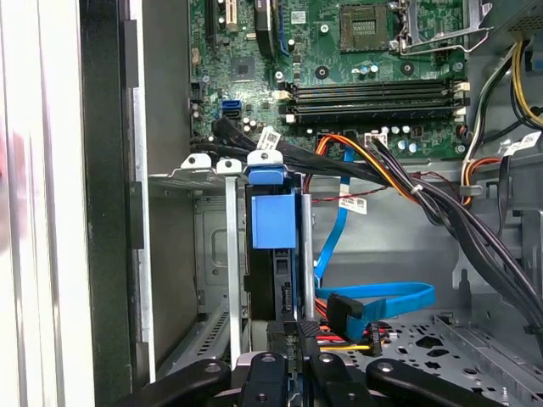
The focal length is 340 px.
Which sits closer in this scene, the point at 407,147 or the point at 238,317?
the point at 238,317

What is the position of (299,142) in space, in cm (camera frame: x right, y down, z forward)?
(2.7, -5.8, 30.0)

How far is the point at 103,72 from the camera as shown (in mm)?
152

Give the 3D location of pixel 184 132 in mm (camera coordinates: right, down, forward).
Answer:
(-71, -62, 281)

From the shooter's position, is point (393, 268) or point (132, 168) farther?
point (393, 268)

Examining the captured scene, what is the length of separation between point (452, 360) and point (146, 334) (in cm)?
20.7

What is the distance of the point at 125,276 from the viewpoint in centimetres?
15.3

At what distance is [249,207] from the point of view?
165 mm

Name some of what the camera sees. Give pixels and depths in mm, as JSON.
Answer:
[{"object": "disk", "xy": [272, 222], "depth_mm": 164}, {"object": "drive cage", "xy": [197, 255], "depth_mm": 324}]

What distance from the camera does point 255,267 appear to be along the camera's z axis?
170mm

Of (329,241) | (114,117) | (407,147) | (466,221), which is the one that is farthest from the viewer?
(407,147)

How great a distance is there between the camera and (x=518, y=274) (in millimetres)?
196

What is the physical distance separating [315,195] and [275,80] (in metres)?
0.111

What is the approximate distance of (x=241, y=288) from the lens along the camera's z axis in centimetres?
17.3

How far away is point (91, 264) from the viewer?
15.3 centimetres

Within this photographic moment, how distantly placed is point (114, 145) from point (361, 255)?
0.241 meters

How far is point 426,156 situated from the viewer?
29.9 centimetres

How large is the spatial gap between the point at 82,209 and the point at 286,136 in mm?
217
